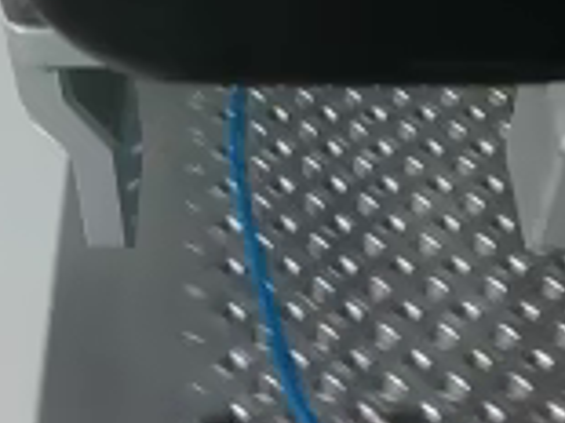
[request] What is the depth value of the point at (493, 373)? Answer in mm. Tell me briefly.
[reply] Roughly 364 mm.
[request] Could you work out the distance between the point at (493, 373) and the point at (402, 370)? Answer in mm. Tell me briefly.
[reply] Somewhere around 29 mm.
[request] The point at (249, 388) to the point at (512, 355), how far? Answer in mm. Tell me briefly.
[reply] The distance is about 87 mm.
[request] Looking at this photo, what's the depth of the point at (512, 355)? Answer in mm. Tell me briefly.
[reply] About 369 mm.
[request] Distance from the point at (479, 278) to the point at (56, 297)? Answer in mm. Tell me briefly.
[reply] I'd say 147 mm.
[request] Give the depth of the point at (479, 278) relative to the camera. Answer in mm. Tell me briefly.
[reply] 391 mm from the camera.
